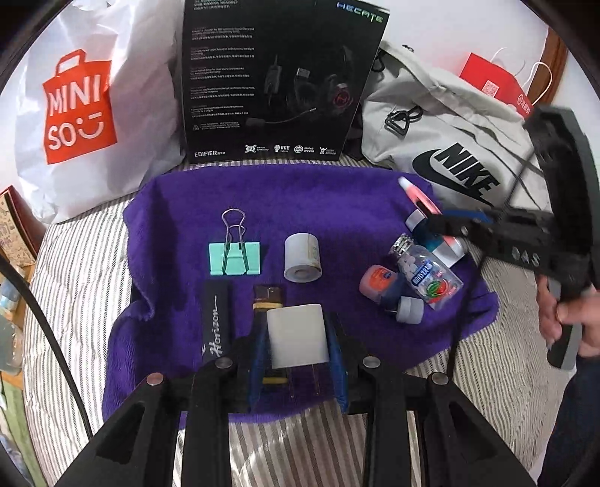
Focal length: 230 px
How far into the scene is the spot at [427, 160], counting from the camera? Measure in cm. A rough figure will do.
25 centimeters or so.
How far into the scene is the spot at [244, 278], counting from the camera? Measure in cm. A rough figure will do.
Roughly 18 centimeters from the viewpoint.
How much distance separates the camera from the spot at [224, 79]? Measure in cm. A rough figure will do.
About 18 centimeters from the camera.
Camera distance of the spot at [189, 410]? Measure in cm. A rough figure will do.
About 5 centimeters from the camera.
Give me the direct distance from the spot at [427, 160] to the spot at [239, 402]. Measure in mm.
Close to 316 millimeters.
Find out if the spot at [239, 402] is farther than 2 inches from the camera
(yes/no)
Yes
